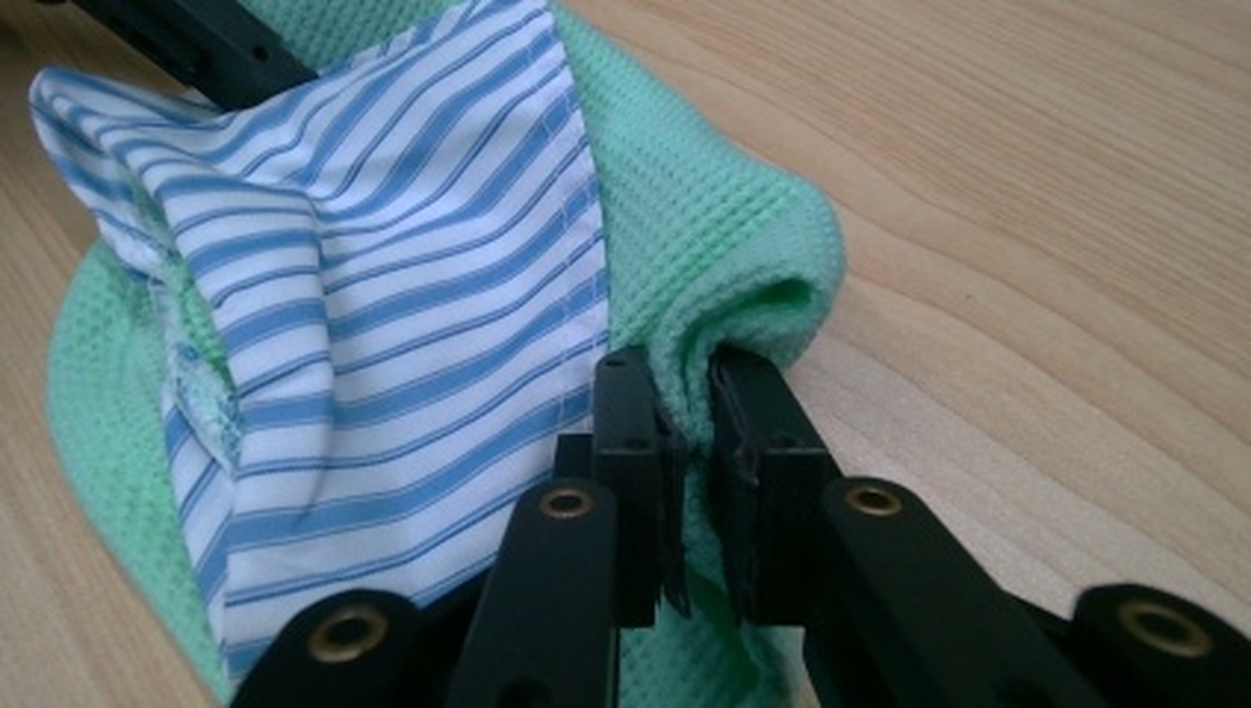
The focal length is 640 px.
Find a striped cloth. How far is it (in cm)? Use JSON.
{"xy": [370, 210], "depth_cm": 12.9}
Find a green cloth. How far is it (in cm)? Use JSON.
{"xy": [718, 225], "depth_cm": 9.4}
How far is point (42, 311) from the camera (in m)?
0.13
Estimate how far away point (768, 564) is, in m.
0.07
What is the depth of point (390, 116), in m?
0.13
